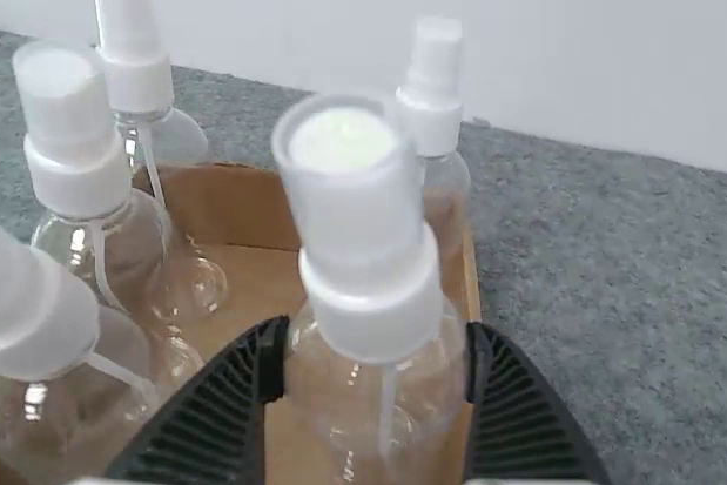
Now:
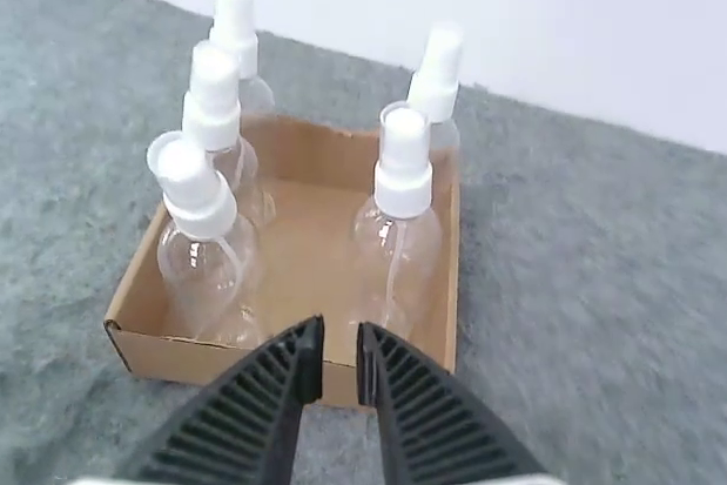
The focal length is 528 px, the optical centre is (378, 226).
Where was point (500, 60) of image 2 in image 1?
[504, 87]
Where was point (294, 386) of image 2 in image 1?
on the gripper
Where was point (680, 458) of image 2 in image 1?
out of view
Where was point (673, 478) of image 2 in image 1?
out of view
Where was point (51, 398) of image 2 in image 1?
out of view
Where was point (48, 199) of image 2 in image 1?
out of view
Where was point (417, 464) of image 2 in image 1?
on the gripper
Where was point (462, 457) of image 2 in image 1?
on the gripper
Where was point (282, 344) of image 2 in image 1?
on the gripper
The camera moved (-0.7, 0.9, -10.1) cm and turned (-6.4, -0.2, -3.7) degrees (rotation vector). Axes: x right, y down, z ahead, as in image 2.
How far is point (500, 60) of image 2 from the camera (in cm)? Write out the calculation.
Match in image 1: (504, 87)
Lens distortion: small
With the camera's turn undone = (504, 87) rotated by (6.4, 0.2, 3.7) degrees = (522, 31)
Shift in y = 31 - 60 = -29 px
Pixels from centre = 31 - 226 = -195 px
Depth = (focal length * move down - pixels from centre * move ahead) / shift = (528 * 0.9 - (-195) * (-10.1)) / (-29) = (475.2 - 1969.5) / (-29) = -1494.3 / (-29) = 51.5 cm
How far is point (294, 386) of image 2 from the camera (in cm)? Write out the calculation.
Match in image 1: it moves with the camera, so can't triangulate
Estimated depth: about 11.0 cm
